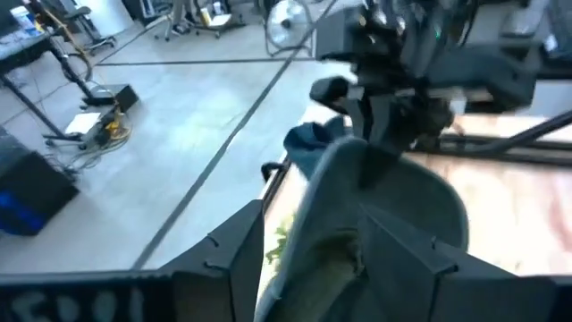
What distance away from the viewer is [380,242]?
0.086 m

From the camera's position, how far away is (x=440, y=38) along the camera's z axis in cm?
22.3

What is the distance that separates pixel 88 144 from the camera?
111.49 inches

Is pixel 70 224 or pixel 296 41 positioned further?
pixel 296 41

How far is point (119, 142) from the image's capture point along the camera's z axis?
110.04 inches

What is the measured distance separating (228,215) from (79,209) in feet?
4.184

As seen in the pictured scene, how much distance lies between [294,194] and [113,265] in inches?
62.74

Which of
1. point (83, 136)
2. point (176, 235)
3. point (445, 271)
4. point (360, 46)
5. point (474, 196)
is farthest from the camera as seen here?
point (83, 136)

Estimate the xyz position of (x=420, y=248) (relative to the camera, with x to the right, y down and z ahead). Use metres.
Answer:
(0.032, 0.021, 0.070)

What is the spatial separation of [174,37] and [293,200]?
194.27 inches

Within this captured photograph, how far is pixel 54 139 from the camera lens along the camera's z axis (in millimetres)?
2903

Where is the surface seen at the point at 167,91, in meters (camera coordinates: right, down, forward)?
(-1.421, -0.840, 3.387)

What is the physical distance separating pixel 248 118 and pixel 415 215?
246.2cm

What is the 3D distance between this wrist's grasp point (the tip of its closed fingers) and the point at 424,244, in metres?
0.044

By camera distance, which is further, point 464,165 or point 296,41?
point 296,41

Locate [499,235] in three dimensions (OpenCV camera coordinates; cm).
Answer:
(42.5, 14.6, 57.8)

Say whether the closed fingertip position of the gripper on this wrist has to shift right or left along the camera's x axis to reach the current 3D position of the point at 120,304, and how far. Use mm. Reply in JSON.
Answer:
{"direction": "left", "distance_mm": 32}

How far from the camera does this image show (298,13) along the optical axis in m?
3.220

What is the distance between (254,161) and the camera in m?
2.196

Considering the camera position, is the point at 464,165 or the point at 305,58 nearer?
the point at 464,165

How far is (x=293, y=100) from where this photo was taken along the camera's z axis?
2.700 m

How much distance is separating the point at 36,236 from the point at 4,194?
0.372 m

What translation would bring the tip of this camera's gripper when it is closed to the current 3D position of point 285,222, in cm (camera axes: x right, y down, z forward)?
(-1.7, 12.6, 60.4)

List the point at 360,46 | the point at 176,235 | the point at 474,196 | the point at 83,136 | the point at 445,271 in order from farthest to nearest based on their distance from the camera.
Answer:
the point at 83,136 > the point at 176,235 > the point at 474,196 > the point at 360,46 > the point at 445,271

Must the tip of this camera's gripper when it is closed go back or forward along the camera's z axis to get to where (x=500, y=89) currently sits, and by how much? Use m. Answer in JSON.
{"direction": "forward", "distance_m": 0.065}

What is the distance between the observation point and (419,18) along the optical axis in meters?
0.222

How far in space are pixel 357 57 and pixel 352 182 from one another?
9.6 centimetres
